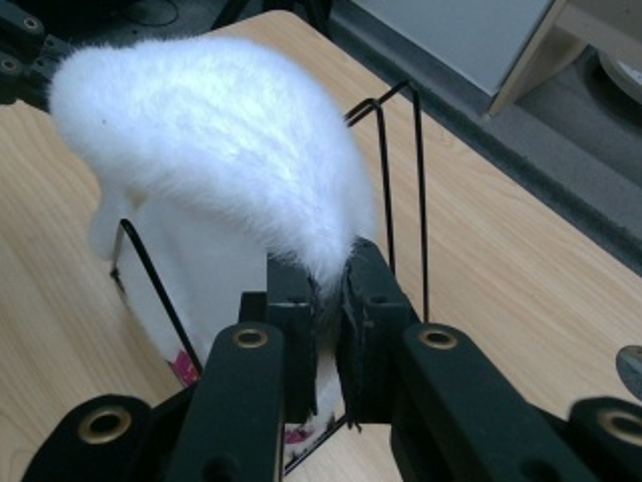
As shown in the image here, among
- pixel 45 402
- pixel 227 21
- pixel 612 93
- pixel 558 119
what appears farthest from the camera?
pixel 612 93

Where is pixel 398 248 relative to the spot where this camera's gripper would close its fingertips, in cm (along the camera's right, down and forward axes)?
(6.7, 0.0, 27.2)

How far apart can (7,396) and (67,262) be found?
0.103 metres

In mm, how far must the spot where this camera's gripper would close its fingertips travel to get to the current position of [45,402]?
256

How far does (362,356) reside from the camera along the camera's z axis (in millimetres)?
80

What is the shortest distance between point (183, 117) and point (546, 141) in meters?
1.564

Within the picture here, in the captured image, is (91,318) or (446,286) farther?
(446,286)

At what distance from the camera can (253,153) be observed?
9.6cm

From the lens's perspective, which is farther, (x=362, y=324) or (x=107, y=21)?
(x=107, y=21)

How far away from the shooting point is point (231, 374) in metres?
0.060

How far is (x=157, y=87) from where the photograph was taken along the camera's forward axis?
0.105m

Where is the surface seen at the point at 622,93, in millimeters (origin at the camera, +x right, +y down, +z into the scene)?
(1077, -529, 1656)

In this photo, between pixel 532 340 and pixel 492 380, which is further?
pixel 532 340

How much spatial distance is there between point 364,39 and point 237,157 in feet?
5.607

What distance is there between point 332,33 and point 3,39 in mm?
1677

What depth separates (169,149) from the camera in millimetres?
94

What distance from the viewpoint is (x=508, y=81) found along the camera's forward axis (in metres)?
1.365

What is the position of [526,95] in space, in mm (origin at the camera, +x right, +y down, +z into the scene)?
(704, -502, 1565)

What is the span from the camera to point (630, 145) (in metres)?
1.493

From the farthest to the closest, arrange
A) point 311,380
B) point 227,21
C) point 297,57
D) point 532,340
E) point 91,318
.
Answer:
1. point 227,21
2. point 297,57
3. point 532,340
4. point 91,318
5. point 311,380

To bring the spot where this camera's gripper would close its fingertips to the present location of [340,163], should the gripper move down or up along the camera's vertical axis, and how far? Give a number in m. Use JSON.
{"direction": "up", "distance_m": 0.026}

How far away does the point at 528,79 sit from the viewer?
56.92 inches

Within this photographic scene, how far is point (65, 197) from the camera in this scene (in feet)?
1.164

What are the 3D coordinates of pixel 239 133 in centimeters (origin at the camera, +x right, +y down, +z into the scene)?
(-1.9, -2.4, 9.8)

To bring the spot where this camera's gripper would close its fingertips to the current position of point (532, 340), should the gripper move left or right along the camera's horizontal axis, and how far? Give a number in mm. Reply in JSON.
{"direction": "right", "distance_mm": 166}

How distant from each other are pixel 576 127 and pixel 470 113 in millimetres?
359

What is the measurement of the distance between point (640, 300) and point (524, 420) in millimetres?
424
